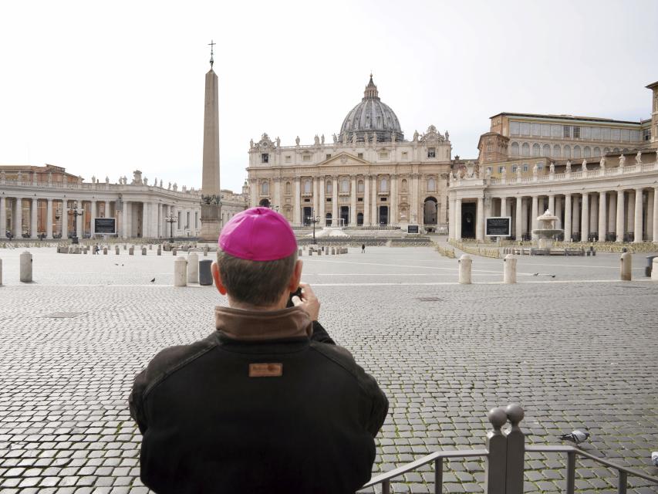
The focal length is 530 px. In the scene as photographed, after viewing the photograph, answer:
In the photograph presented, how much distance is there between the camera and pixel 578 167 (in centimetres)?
6180

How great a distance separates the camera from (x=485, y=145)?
248 feet

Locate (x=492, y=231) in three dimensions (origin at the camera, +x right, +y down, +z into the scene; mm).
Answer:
(11969, -1157, 39122)

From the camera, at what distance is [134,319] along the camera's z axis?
31.7ft

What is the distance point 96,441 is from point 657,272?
1820 cm

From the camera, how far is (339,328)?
352 inches

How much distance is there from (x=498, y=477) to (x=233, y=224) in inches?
79.3

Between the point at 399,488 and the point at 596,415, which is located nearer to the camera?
the point at 399,488

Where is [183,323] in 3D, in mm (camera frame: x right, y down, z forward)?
(-2532, 1340, 9169)

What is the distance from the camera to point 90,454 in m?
3.99

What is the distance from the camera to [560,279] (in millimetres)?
18268

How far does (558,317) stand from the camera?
1018cm

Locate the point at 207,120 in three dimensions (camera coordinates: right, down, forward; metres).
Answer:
(-7.56, -7.86, 32.81)

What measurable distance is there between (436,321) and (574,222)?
5985 centimetres

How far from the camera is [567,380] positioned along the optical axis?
6.04 m

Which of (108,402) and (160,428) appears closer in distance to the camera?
(160,428)

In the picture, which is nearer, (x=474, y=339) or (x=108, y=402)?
(x=108, y=402)

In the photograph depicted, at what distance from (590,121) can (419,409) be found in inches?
3373

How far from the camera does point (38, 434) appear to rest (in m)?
4.30

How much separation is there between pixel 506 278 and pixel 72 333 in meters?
12.7

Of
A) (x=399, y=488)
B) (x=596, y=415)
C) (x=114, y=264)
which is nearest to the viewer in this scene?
(x=399, y=488)

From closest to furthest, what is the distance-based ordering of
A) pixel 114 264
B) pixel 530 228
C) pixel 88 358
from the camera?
pixel 88 358
pixel 114 264
pixel 530 228

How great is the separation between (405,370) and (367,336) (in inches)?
76.6
